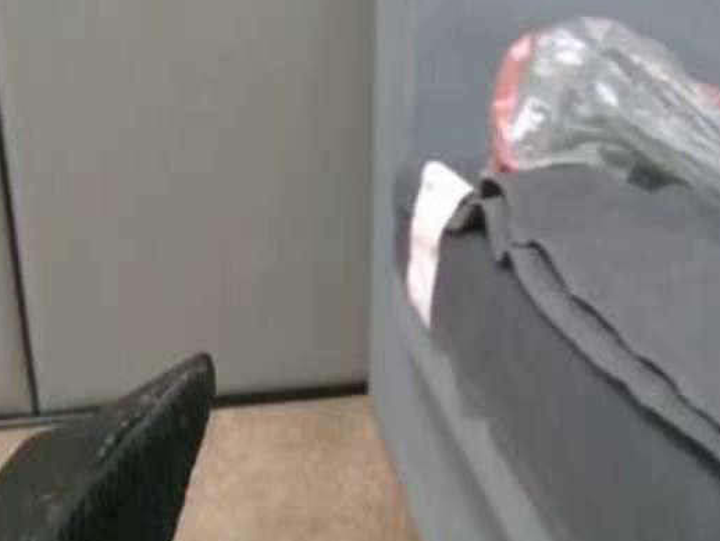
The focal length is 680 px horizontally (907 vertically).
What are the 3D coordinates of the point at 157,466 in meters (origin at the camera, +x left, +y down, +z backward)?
(0.030, 0.022, -0.103)

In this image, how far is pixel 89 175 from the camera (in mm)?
855

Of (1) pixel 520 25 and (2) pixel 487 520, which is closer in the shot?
(2) pixel 487 520

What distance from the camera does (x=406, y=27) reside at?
706 mm

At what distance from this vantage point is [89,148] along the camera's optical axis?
0.85 meters

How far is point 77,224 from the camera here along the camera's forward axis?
86.7 centimetres

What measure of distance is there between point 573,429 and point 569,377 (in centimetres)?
2.1

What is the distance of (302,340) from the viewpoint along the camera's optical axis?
38.29 inches

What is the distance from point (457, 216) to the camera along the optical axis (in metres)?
0.48

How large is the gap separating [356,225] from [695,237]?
55.7 cm

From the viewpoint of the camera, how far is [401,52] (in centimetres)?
71.1

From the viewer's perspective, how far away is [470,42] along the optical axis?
719 mm

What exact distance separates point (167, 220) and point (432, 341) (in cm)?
48.2

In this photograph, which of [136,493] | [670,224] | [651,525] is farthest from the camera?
[670,224]

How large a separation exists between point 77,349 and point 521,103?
63.6cm

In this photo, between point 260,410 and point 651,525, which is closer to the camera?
point 651,525

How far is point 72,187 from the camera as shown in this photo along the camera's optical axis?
85.5 centimetres

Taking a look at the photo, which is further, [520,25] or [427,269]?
[520,25]

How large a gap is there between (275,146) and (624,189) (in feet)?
1.69

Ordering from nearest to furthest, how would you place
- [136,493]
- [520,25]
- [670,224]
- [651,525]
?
[136,493] → [651,525] → [670,224] → [520,25]

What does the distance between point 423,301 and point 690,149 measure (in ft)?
0.76

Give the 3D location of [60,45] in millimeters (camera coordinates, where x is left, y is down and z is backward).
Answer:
(327, -184, -814)

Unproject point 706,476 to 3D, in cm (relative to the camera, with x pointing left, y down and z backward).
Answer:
(-13.5, 6.0, -24.3)
